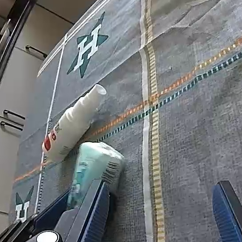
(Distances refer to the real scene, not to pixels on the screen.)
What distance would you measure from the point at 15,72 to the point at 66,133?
108.1 cm

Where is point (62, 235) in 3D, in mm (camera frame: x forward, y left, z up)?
(90, 22, -41)

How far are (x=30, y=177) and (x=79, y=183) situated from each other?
0.203 metres

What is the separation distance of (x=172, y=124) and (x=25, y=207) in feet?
0.938

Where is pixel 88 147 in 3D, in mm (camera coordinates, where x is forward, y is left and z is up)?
(224, 27, -22)

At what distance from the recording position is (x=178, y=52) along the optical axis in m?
0.212

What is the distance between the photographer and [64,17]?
1.551 meters

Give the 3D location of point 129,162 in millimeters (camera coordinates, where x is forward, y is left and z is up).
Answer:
(212, -7, -33)

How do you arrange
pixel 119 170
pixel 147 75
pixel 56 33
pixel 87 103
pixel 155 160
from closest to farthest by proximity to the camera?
pixel 155 160 → pixel 119 170 → pixel 147 75 → pixel 87 103 → pixel 56 33

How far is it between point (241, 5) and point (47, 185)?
29.3 cm

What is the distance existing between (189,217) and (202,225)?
1.1cm

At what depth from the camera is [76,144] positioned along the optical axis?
29.8 cm

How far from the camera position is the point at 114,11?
0.361 metres

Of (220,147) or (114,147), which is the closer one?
(220,147)

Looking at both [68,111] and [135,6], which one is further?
[135,6]

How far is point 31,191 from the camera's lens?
1.213 ft

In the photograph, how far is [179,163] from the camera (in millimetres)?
169

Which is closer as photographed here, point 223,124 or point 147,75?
point 223,124

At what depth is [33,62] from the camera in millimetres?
1317

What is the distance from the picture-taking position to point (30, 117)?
1.624ft

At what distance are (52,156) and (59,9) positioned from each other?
4.669 ft

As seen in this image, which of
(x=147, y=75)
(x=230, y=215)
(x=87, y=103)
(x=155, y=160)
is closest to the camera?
(x=230, y=215)

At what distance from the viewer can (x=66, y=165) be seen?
30.3cm
